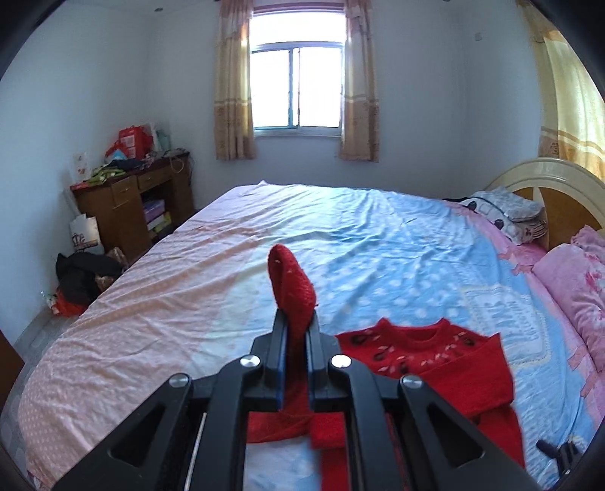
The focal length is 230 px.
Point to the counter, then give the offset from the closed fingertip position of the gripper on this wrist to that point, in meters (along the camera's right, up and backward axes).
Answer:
(125, 188), offset (-1.259, 0.545, -1.182)

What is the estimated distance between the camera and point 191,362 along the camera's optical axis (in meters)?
0.35

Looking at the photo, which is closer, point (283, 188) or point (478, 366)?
point (478, 366)

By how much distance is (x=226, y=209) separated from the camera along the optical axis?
3.307 feet

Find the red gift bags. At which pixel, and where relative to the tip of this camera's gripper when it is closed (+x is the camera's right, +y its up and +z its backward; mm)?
[132, 141], offset (-1515, 1112, -1410)

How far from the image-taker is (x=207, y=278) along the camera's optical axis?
0.55m

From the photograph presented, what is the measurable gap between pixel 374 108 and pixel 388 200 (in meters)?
1.08

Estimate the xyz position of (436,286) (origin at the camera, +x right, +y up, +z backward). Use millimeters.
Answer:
(369, -77, -525)

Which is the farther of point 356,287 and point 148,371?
point 356,287

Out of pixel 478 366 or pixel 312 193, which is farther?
pixel 312 193

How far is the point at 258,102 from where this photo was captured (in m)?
1.85

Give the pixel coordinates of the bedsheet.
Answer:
(503, 321)

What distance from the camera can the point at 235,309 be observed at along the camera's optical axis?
0.47 m

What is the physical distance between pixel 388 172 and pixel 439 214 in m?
1.08

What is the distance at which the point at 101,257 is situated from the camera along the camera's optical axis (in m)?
1.22

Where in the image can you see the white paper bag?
(86, 233)

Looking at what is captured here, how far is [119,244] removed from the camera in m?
1.37

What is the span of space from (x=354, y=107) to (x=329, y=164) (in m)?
0.59

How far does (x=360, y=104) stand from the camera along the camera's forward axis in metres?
1.60

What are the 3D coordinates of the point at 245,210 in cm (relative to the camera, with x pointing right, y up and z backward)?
(-22.4, 20.8, -99.2)

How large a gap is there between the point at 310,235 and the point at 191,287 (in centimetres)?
42.6
